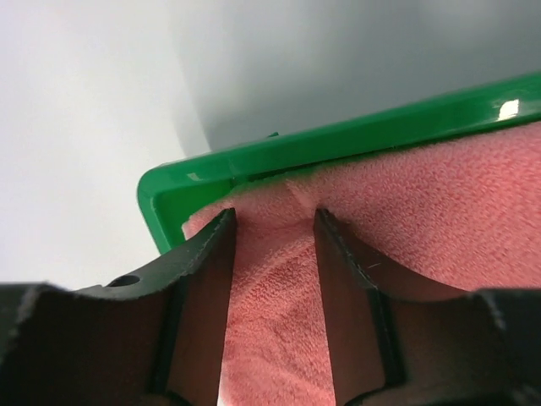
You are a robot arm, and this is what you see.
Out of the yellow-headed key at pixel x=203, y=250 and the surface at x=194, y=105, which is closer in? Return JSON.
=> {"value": null}
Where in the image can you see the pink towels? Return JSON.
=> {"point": [407, 211]}
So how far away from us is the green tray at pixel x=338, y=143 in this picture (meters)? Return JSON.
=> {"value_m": 0.113}
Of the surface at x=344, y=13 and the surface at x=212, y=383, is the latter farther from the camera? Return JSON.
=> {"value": false}
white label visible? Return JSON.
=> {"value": false}
